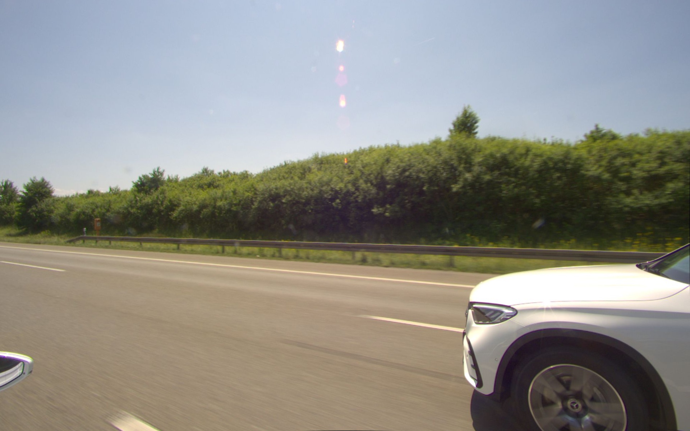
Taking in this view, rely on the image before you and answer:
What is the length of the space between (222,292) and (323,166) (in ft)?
76.2

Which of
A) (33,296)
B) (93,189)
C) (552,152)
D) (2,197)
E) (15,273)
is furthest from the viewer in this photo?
(2,197)

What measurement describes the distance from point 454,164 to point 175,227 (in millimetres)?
29435

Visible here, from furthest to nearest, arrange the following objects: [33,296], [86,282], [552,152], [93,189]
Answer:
[93,189], [552,152], [86,282], [33,296]

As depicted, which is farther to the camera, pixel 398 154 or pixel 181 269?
pixel 398 154

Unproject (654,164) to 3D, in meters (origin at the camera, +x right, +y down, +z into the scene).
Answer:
(14.10, -2.54, 16.07)

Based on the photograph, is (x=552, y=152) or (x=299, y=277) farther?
(x=552, y=152)

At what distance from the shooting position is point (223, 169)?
44.6 meters

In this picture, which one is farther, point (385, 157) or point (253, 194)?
point (253, 194)

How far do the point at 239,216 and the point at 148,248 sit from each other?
1033 cm

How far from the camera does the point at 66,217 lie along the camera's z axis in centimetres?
4560

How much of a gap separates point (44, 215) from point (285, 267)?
53762mm

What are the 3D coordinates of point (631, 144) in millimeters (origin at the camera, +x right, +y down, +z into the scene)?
(15041, -3903, 18551)

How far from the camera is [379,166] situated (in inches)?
950

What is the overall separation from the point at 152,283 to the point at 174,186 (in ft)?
128

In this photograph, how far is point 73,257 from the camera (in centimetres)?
1603

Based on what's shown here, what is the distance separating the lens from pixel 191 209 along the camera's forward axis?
1362 inches

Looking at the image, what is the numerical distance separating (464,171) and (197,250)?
15583mm

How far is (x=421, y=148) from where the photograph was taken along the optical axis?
2479cm

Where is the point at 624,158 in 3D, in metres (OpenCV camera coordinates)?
(15.39, -3.36, 19.47)

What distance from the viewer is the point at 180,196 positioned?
36253 mm

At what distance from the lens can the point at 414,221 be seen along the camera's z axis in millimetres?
24375

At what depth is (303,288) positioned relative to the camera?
27.9 feet
